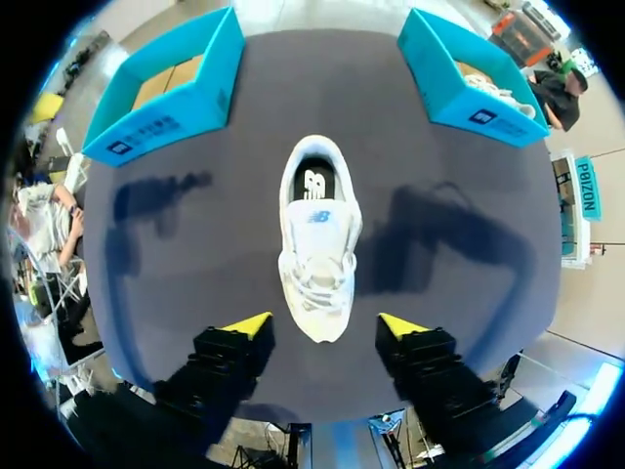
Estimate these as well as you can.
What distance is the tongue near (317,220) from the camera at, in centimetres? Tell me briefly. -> The tongue near (317,220) sits 22.2 cm from the camera.
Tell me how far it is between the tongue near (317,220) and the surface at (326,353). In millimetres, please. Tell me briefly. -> Going straight from the tongue near (317,220) to the surface at (326,353) covers 248 mm.
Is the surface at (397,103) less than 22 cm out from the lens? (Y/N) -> N
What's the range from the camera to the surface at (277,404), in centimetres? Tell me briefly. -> The surface at (277,404) sits 32.4 cm from the camera.
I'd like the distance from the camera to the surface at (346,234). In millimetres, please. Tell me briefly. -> From the viewpoint of this photo, the surface at (346,234) is 226 mm away.
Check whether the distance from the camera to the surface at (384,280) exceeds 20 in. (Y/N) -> N
